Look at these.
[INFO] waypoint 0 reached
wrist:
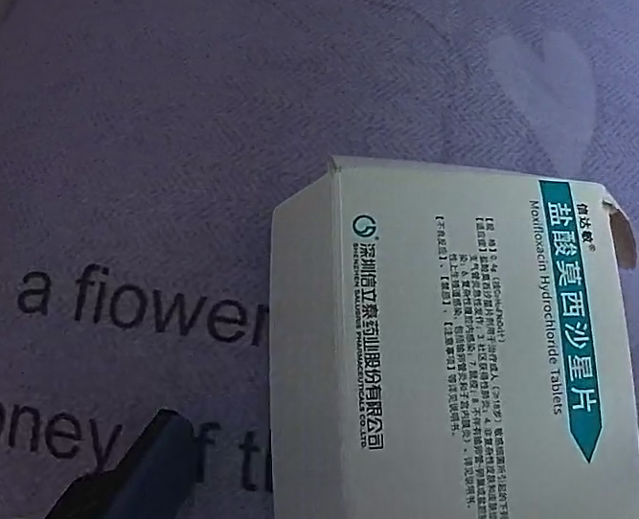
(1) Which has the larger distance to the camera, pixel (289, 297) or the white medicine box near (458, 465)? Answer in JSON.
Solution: {"estimate": "pixel (289, 297)"}
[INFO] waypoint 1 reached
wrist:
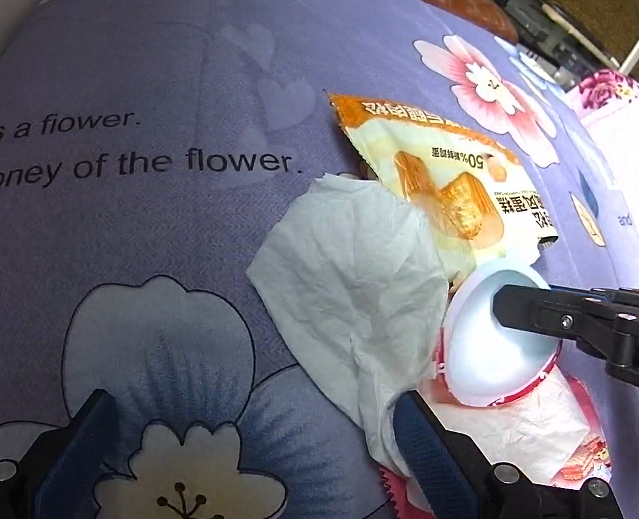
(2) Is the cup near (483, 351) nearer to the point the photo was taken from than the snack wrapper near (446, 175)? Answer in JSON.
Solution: {"estimate": true}
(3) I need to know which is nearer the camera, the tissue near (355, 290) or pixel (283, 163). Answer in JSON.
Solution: {"estimate": "tissue near (355, 290)"}
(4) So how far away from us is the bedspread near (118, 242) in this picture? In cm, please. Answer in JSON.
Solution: {"estimate_cm": 12.9}
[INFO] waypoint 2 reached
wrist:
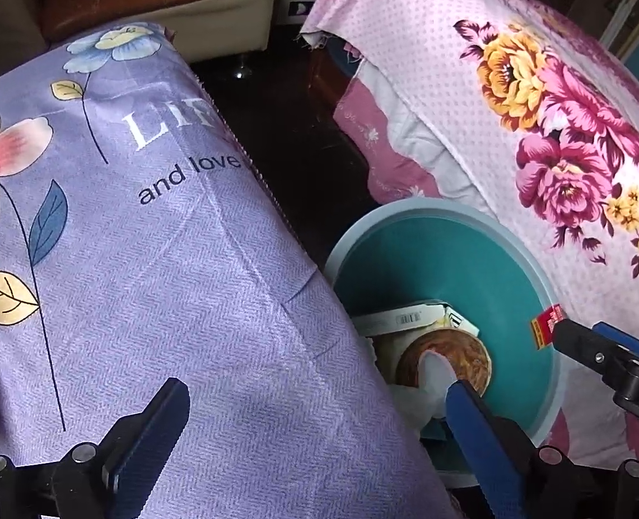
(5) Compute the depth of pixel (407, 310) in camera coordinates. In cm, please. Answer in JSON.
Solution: {"estimate_cm": 35.7}
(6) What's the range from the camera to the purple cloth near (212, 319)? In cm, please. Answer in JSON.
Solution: {"estimate_cm": 15.3}
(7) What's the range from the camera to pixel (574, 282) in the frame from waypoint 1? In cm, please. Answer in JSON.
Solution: {"estimate_cm": 21.4}
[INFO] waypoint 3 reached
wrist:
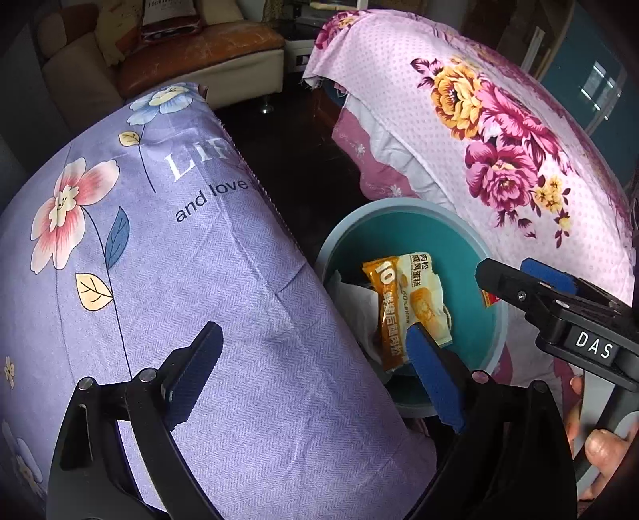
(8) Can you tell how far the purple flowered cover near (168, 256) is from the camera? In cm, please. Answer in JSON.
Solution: {"estimate_cm": 16.0}
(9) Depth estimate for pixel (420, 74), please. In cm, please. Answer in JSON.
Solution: {"estimate_cm": 30.1}
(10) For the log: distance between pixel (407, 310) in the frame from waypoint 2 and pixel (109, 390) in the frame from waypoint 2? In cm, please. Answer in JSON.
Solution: {"estimate_cm": 29.9}
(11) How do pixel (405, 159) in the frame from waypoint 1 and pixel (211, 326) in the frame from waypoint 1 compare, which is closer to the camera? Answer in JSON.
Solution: {"estimate": "pixel (211, 326) in the frame from waypoint 1"}
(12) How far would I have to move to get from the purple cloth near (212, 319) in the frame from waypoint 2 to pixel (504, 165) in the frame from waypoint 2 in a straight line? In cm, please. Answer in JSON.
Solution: {"estimate_cm": 39.6}
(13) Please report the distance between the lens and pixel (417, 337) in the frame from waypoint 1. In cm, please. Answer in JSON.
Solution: {"estimate_cm": 12.4}
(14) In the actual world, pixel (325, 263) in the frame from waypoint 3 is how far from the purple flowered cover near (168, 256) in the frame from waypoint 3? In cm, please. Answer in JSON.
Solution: {"estimate_cm": 13.8}
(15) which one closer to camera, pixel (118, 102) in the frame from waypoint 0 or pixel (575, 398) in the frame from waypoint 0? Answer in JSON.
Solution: {"estimate": "pixel (575, 398) in the frame from waypoint 0"}
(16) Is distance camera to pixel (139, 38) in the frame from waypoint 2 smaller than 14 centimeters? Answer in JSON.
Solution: {"estimate": false}
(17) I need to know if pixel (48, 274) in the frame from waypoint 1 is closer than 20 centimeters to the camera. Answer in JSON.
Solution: {"estimate": true}
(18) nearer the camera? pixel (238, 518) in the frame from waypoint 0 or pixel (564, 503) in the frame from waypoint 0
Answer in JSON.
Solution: {"estimate": "pixel (564, 503) in the frame from waypoint 0"}
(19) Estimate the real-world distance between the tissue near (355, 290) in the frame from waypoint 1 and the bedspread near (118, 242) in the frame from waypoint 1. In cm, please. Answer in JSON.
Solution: {"estimate_cm": 9.1}
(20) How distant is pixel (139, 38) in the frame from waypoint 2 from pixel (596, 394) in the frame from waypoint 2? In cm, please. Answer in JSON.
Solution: {"estimate_cm": 69.3}
